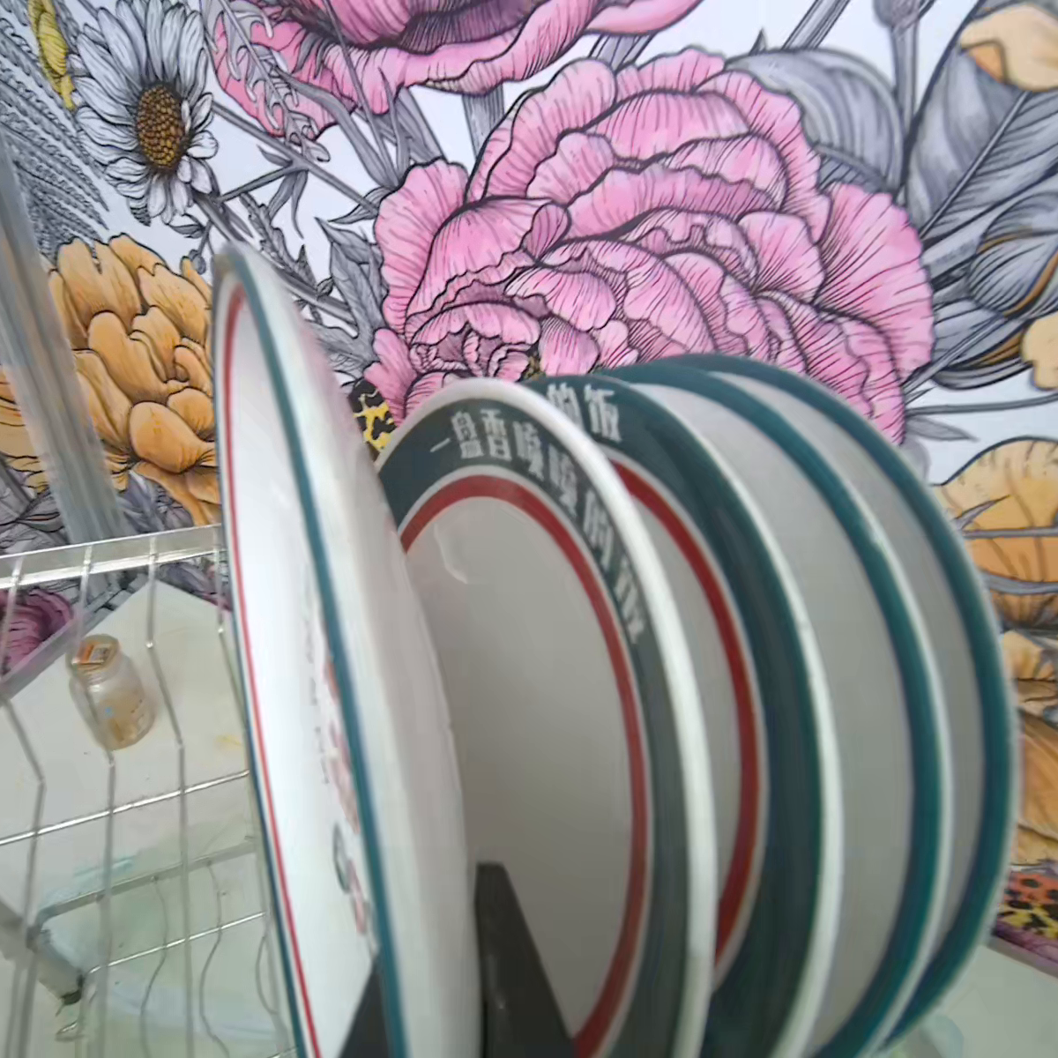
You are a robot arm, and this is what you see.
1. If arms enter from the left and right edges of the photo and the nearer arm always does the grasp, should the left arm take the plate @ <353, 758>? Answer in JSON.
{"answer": "yes"}
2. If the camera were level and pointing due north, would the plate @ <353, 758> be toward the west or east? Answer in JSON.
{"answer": "west"}
